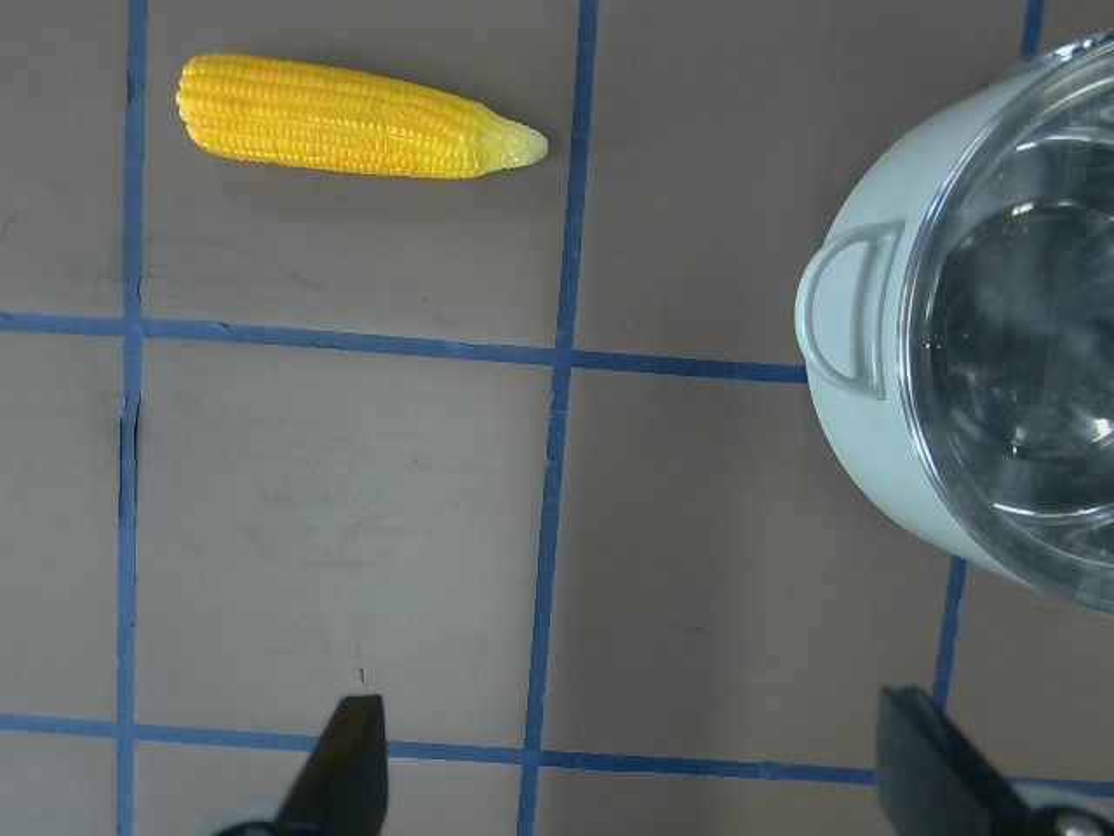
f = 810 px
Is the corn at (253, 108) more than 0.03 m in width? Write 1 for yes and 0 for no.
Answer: 1
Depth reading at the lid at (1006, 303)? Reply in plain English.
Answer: Looks like 0.417 m.
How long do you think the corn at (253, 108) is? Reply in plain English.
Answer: That's around 0.183 m.
